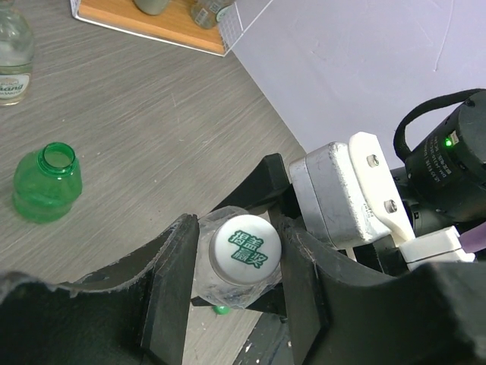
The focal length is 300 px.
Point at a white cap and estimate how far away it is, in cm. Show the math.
Position in the image: (245, 246)
Edges: (220, 276), (271, 225)
Span in pixels = √((271 - 220)² + (276 - 225)²) = 72 px
Real span ≈ 3.0 cm
Distance from the camera = focal length × real span / span in pixels = 300 × 3.0 / 72 = 12.5 cm
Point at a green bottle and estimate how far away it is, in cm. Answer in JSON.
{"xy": [48, 185], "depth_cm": 27.2}
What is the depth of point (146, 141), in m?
0.484
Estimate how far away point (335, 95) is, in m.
0.669
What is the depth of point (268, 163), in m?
0.176
